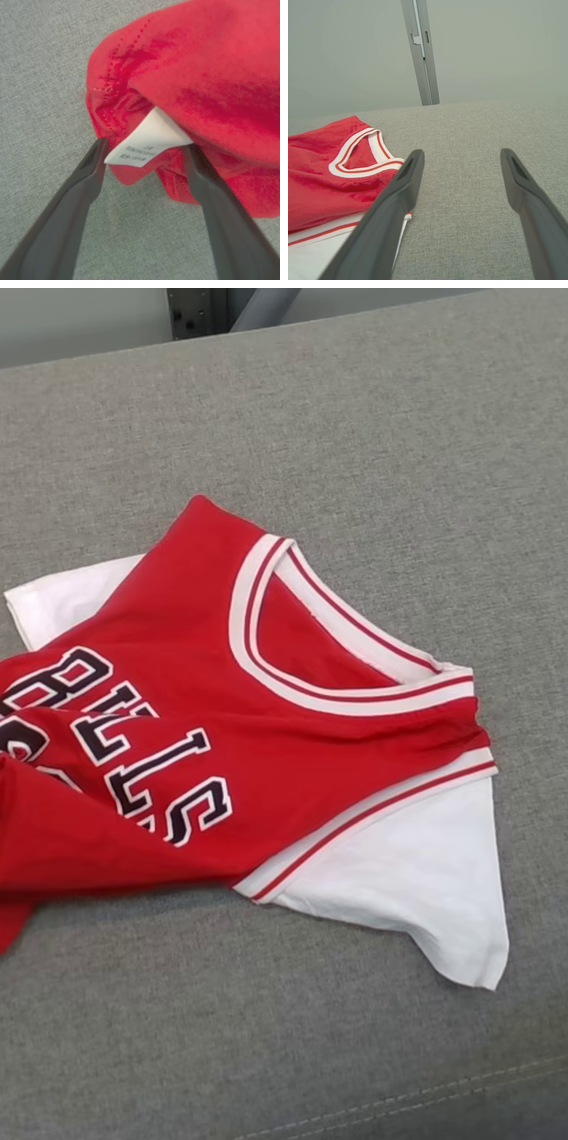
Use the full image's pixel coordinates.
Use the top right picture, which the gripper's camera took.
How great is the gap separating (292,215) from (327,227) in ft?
0.11

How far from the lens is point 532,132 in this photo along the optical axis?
0.30m

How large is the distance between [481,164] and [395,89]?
55.4cm

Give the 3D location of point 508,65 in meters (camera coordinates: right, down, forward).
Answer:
(0.280, -0.261, 0.634)

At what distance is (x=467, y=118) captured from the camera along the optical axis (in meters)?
0.36

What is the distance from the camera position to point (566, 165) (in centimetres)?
22.8

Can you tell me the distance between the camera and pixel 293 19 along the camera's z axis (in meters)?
0.61

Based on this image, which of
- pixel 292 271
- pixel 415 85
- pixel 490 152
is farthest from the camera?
pixel 415 85

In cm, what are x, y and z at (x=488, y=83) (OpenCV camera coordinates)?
(22.0, -20.7, 68.0)

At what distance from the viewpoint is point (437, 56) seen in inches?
25.50

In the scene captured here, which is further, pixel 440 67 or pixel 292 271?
pixel 440 67

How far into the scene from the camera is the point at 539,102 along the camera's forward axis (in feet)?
1.26

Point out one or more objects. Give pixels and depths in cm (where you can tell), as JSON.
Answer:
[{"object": "metal post", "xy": [418, 51], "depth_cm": 64.0}, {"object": "jersey collar", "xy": [361, 159]}]

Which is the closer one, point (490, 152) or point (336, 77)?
point (490, 152)

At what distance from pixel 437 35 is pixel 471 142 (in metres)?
0.47

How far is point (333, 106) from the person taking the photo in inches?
30.62

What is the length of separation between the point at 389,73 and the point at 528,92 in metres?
0.52

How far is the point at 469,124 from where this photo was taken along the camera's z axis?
0.34 meters
